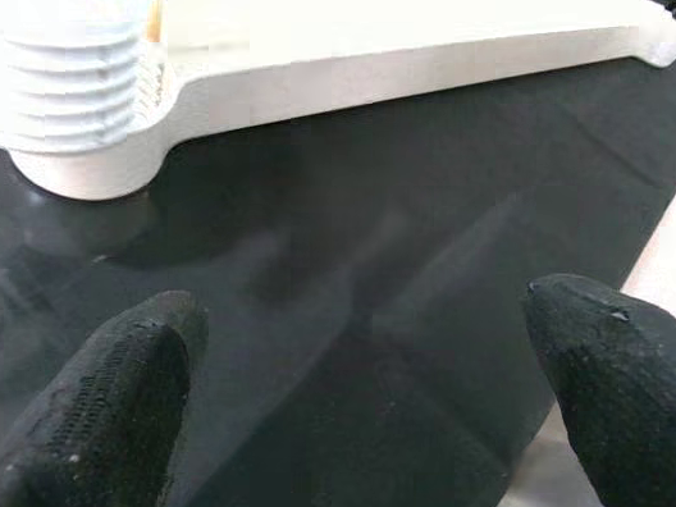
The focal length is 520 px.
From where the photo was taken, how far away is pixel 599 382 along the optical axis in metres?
0.07

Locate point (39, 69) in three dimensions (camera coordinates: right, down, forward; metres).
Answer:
(-0.067, -0.041, 0.115)

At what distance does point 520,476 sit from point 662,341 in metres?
0.12

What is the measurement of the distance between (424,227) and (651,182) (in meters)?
0.18

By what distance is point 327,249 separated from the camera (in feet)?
0.61

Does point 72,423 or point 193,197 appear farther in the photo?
point 193,197

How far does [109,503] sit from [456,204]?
0.19 metres

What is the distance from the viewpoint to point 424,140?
0.24 m

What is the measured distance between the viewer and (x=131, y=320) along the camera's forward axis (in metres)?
0.08

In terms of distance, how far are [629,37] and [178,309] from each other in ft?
1.28

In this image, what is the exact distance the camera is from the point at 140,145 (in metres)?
0.16

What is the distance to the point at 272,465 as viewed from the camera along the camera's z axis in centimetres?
14.0

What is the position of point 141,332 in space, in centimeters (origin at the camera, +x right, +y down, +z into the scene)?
(-2.9, 1.2, 7.7)

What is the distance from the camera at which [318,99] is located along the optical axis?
215mm

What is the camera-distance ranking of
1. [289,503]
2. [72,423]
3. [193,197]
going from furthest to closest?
[193,197], [289,503], [72,423]

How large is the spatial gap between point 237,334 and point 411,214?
9.2cm

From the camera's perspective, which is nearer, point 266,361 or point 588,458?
point 588,458

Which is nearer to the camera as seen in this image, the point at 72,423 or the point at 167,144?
the point at 72,423

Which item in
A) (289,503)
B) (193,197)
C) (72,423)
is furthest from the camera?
(193,197)

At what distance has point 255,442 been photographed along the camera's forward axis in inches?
5.57

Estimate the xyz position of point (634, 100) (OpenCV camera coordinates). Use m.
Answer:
(0.207, -0.107, 0.357)

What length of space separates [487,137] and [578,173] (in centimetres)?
5.8

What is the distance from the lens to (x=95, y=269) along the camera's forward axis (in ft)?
0.50
